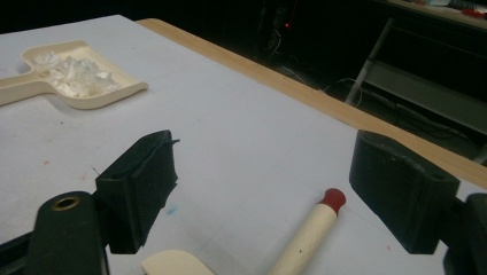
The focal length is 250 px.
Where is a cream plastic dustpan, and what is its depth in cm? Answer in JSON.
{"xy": [22, 86], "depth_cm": 30.4}
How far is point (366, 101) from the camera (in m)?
1.747
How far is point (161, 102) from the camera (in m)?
0.352
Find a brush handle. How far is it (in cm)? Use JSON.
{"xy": [308, 237], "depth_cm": 21.2}
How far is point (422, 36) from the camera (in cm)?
124.9
